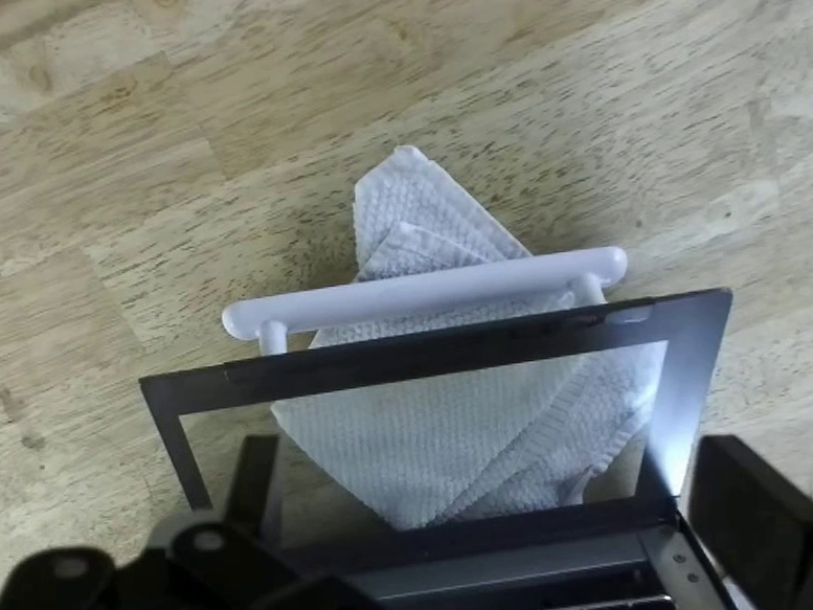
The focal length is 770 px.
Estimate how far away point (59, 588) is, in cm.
10.2
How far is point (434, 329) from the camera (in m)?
0.389
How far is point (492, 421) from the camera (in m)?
0.428
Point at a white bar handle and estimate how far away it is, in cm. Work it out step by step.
Position in the image: (425, 295)
Opposite edges: (228, 332), (625, 268)
Apparent size = sqrt((625 - 228)**2 + (332 - 268)**2) = 402 px
Real size ~ 19.7 cm
Depth = focal length * real size / apparent size = 770 * 19.7 / 402 = 37.7 cm
